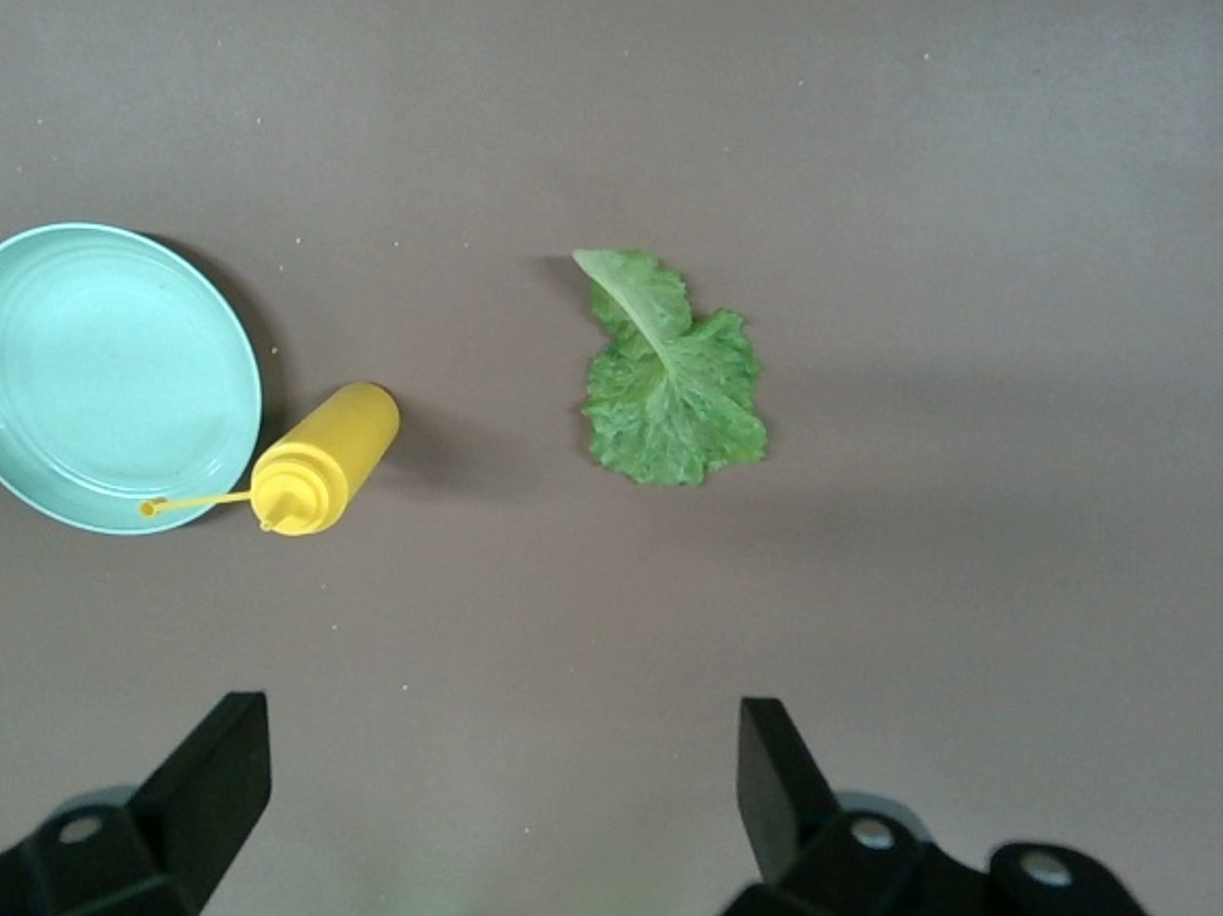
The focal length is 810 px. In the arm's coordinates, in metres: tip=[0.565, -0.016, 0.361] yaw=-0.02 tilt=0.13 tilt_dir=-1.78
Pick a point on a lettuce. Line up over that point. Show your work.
Lettuce: at (673, 374)
Going straight down, the gripper lands at: (554, 379)
Offset right in the picture ≈ 0.074 m
Offset up in the picture ≈ 0.004 m
Picture right, in the arm's axes = (cos(yaw), sin(yaw)) = (cos(-0.02), sin(-0.02)) = (1.000, -0.020)
Picture up, in the arm's axes = (-sin(yaw), cos(yaw)) = (0.020, 1.000)
Move = offset right · picture right + offset up · picture up = 0.074 · (1.000, -0.020) + 0.004 · (0.020, 1.000) = (0.074, 0.003) m
Goal = tip + move = (0.565, -0.016) + (0.074, 0.003) = (0.639, -0.013) m
Length of the move = √(0.074² + 0.003²) = 0.074 m
Lined up before the move (within 0.02 m)? 0.074 ≥ 0.02, so no
